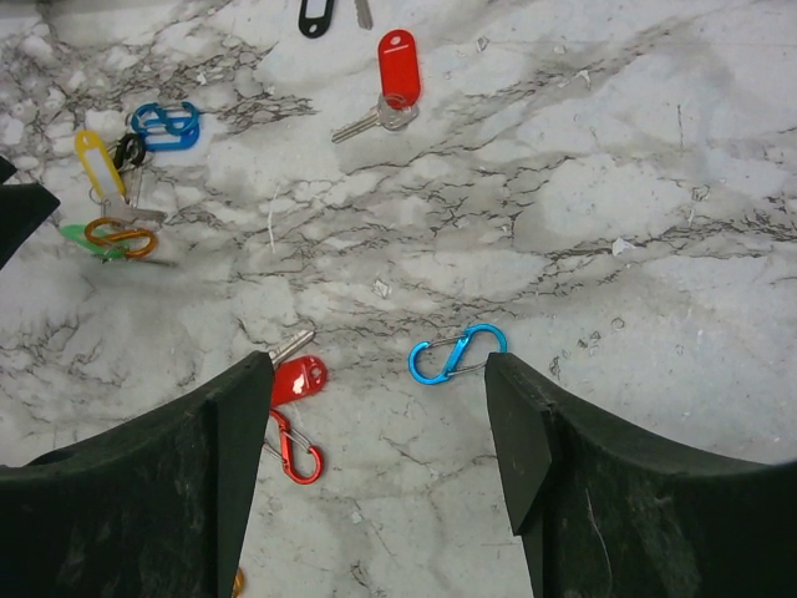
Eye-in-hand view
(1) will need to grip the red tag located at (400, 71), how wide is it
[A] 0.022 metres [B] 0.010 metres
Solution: A
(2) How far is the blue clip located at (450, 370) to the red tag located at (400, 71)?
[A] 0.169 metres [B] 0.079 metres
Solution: A
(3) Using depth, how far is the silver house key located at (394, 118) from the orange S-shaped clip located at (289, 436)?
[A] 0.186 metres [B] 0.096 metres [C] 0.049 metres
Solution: A
